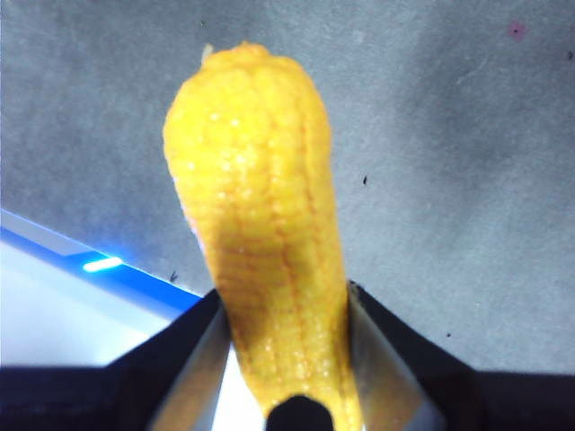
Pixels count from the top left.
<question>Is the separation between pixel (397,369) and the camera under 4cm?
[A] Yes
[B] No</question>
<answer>B</answer>
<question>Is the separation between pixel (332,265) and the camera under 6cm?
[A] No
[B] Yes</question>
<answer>A</answer>
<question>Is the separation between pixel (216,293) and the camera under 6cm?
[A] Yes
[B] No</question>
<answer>B</answer>
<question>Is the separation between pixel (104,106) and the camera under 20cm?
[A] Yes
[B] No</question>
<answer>B</answer>
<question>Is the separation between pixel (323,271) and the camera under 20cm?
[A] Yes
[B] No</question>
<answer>A</answer>
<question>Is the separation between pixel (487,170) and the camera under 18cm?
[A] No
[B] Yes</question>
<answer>A</answer>
